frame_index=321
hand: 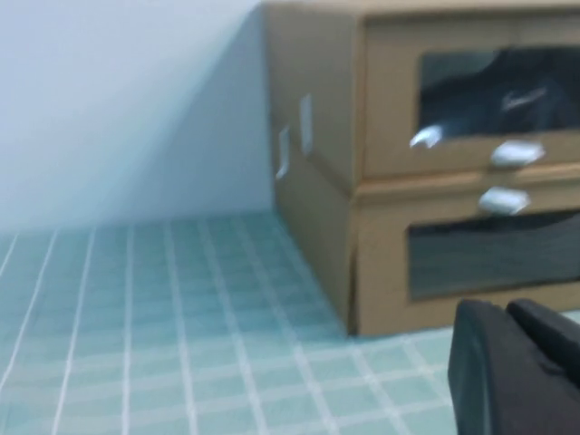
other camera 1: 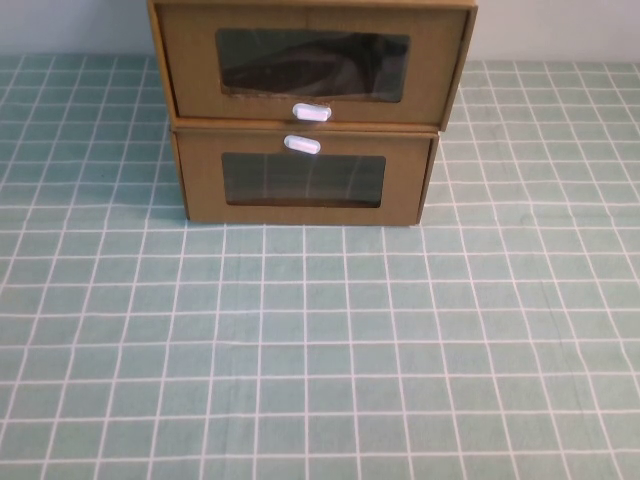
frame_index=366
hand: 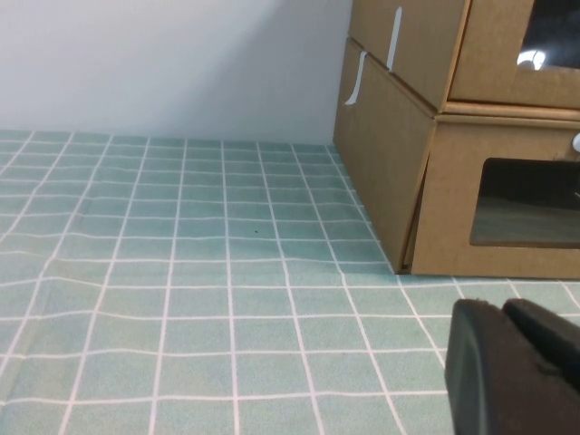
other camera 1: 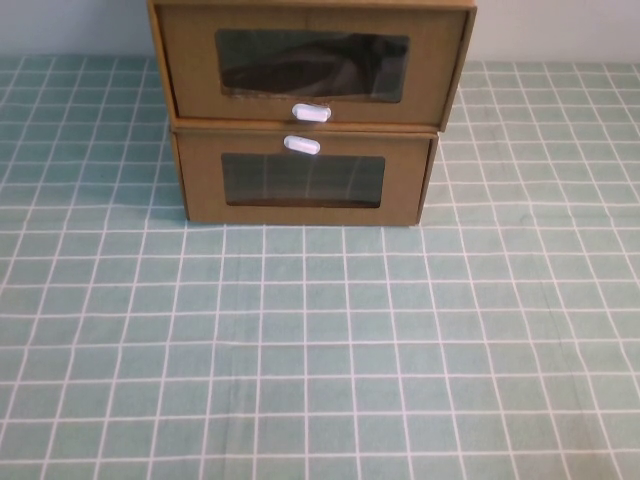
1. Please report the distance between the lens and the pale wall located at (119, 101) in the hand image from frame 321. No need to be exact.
0.68m.
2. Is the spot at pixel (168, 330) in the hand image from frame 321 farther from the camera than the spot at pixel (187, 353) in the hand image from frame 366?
Yes.
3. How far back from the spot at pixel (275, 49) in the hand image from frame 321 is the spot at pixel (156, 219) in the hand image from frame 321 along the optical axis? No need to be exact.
0.11m.
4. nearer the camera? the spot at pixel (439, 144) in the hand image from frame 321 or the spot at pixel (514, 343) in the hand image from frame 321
The spot at pixel (514, 343) in the hand image from frame 321.
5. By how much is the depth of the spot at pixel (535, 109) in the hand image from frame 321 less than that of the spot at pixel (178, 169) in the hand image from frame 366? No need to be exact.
0.20m.
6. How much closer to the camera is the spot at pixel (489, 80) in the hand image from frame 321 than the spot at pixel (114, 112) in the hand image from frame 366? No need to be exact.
0.28m.
